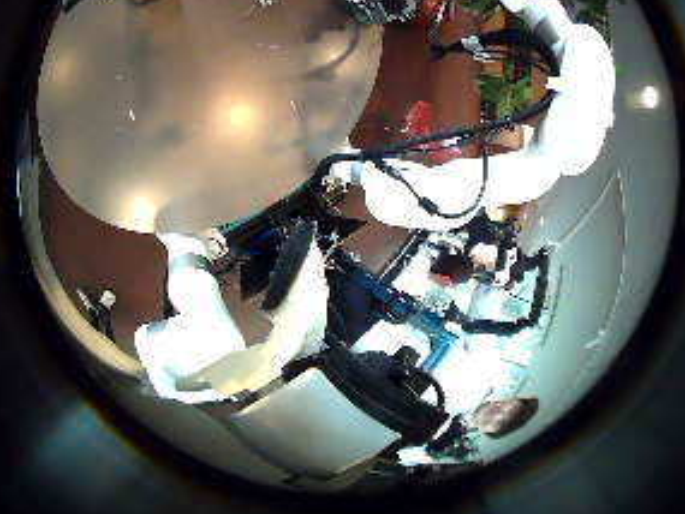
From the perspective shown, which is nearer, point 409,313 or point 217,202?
point 217,202

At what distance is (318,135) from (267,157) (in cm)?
12.8

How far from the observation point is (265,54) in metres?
0.16

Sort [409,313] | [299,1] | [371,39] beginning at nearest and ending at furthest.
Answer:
[299,1], [371,39], [409,313]

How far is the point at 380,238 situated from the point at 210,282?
2.59 m

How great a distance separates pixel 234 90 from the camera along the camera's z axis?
18.2cm

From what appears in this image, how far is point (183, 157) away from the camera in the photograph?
0.21 m

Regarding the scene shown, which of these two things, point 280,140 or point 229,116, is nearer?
point 229,116

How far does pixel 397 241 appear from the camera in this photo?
10.765 feet

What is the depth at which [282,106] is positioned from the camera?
0.25 meters

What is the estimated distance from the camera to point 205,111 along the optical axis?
183 mm

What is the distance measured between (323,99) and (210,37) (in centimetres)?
26.4

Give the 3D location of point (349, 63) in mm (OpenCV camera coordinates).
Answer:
(14, -423, 248)

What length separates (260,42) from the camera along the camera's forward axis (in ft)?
0.45

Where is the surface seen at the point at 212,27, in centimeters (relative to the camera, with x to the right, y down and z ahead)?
(-22.1, -29.7, 7.9)

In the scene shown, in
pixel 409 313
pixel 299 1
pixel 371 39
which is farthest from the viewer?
pixel 409 313

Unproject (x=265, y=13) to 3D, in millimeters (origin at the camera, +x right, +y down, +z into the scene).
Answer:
(-149, -368, 94)

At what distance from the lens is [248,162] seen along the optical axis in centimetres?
29.1

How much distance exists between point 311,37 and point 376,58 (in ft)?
0.71

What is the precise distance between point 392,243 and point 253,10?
326.3 centimetres

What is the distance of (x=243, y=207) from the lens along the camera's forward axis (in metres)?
0.35

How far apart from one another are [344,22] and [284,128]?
0.30m

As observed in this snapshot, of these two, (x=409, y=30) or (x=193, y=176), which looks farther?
(x=409, y=30)
